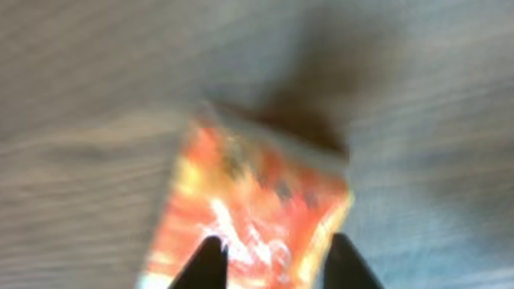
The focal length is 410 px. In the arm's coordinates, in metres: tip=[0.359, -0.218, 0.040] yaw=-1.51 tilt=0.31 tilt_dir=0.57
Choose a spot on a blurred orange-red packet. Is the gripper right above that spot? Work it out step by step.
Blurred orange-red packet: pixel (243, 220)
Spot straight below the gripper: (281, 210)
Gap right in the picture ~ -0.012 m
Gap up in the picture ~ -0.005 m
Picture right, in the arm's axes = (cos(yaw), sin(yaw)) = (cos(-1.51), sin(-1.51)) = (0.061, -0.998)
Picture up, in the arm's axes = (-sin(yaw), cos(yaw)) = (0.998, 0.061)
Move = gap right * picture right + gap up * picture up = -0.012 * (0.061, -0.998) + (-0.005) * (0.998, 0.061) = (-0.006, 0.012) m
New position = tip + move = (0.359, -0.218) + (-0.006, 0.012) = (0.353, -0.206) m
Distance to move = sqrt((-0.006)**2 + 0.012**2) = 0.013 m
Lined up (within 0.02 m)? 0.013 < 0.02, so yes
